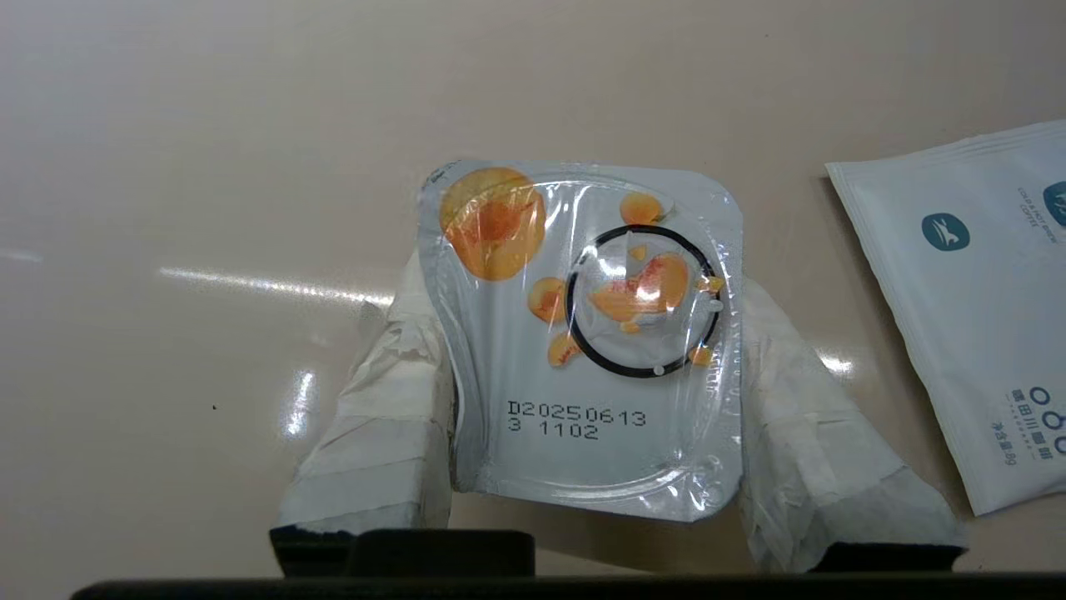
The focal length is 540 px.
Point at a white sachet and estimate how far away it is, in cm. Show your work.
Pixel: (983, 309)
Endpoints: (946, 145), (1015, 503)
Size in pixels = sqrt((1015 - 946)^2 + (503 - 145)^2) = 365 px
Actual size: about 9.8 cm
Distance = focal length * actual size / size in pixels = 540 * 9.8 / 365 = 14.5 cm
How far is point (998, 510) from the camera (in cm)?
13.4
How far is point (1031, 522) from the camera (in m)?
0.132
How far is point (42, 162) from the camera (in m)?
0.209
